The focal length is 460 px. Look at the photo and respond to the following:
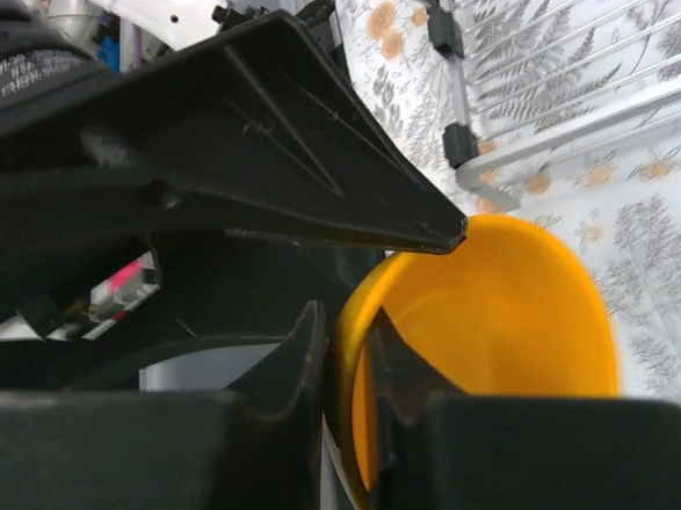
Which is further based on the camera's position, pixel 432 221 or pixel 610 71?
pixel 610 71

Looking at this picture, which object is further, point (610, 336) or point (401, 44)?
point (401, 44)

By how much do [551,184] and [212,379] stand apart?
1.531 feet

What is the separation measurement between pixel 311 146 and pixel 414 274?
0.060 meters

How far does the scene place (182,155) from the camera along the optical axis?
0.112 metres

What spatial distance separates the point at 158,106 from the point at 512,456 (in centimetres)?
10.8

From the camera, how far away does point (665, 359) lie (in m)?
0.272

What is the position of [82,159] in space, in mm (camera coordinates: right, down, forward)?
(-57, -21, 101)

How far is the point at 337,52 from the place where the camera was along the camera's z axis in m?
0.537

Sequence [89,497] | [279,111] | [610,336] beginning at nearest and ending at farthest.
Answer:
[89,497], [279,111], [610,336]

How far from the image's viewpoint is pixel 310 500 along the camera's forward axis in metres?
0.068

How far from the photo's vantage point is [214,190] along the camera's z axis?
4.03 inches

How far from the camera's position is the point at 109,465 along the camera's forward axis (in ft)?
0.103

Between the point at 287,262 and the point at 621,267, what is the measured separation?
23.1 centimetres

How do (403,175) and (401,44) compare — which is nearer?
(403,175)

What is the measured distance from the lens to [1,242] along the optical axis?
9.0cm

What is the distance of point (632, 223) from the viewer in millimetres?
293

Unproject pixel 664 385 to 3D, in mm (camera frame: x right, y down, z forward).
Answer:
(198, 80, 271)

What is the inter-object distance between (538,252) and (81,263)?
0.151 meters

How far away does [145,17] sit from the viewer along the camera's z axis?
41.2 centimetres

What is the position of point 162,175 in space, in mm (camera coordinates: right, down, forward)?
(-38, -17, 98)

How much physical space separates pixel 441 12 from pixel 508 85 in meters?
0.087

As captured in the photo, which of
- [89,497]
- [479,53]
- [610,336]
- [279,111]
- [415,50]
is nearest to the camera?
[89,497]
